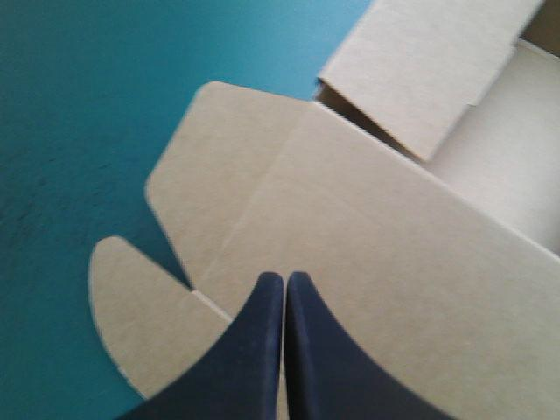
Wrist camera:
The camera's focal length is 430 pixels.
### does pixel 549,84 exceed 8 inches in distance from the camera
yes

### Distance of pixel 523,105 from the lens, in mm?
398 millimetres

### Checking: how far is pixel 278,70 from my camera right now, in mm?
429 millimetres

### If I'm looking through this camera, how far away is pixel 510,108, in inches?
16 inches

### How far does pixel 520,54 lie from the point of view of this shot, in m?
0.41 metres

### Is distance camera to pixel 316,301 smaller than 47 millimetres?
no

